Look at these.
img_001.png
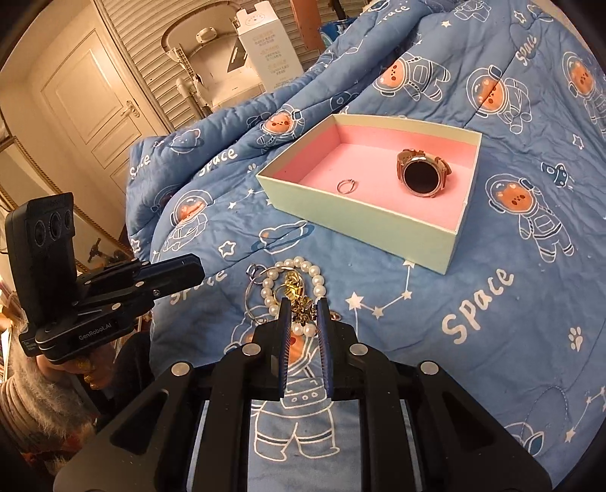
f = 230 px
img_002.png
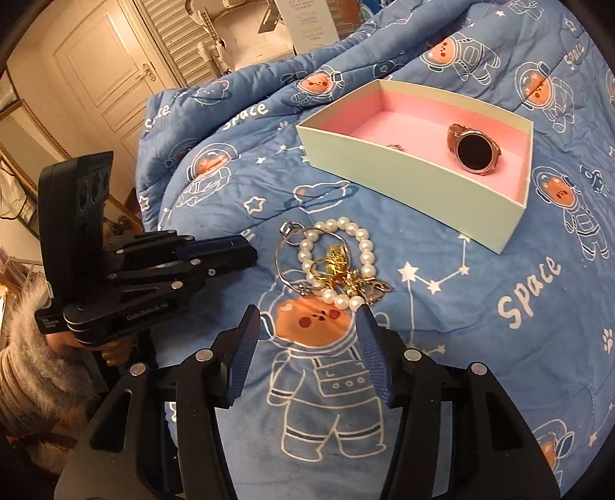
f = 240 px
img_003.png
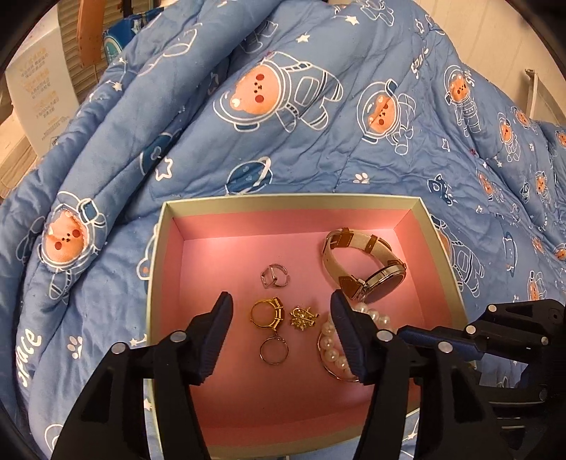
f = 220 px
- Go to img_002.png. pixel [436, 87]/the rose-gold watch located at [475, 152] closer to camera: the rose-gold watch located at [475, 152]
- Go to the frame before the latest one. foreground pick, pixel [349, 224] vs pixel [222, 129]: pixel [349, 224]
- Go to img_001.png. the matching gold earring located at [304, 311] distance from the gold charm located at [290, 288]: 2.7 cm
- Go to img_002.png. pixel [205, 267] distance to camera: 14.9 cm
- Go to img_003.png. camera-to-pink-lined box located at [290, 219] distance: 15.9 cm
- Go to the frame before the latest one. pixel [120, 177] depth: 175.6 cm
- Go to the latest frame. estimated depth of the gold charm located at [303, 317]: 14.1 cm
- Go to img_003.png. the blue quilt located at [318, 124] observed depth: 18.4 cm
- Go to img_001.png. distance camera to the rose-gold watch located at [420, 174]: 19.2 cm
